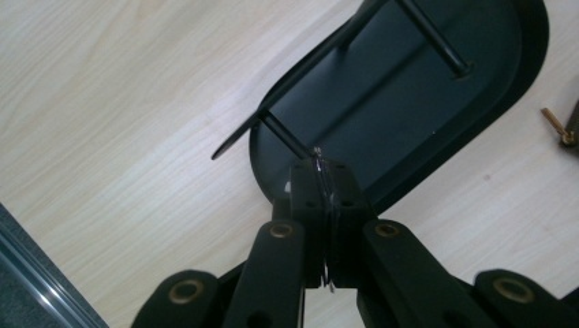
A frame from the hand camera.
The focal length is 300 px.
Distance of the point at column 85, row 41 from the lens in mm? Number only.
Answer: 284
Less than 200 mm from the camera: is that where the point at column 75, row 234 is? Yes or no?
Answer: no
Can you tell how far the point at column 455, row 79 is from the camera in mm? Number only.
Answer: 284
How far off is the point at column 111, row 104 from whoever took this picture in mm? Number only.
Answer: 289
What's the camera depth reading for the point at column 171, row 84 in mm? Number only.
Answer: 287
